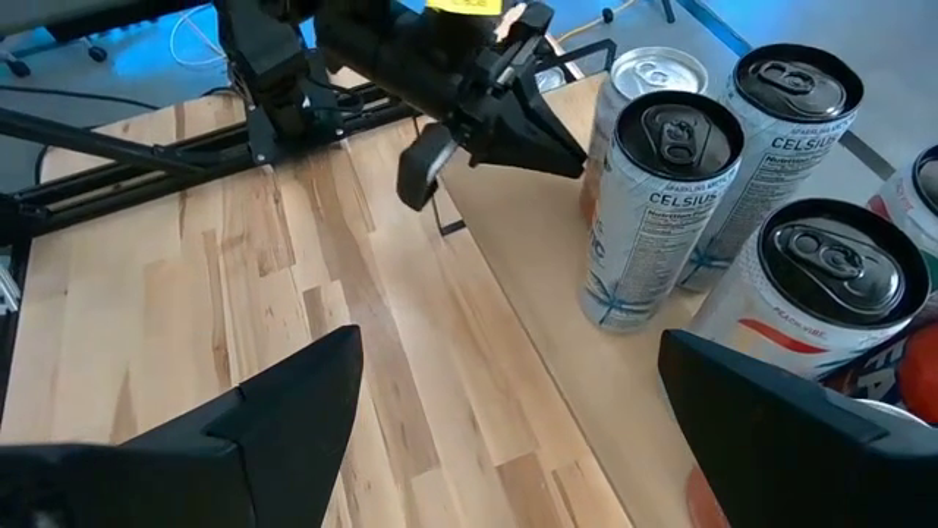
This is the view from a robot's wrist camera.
The silver can at [671, 156] narrower than 6 centimeters?
(a) No
(b) Yes
(b)
Which is it in the photo: is the white can at [822, 291] to the left or to the right of the silver can at [671, 156]?
(a) left
(b) right
(b)
For moving the silver can at [671, 156] to the white can at [822, 291], state the direction in the image: up or down.
(a) up
(b) down
(b)
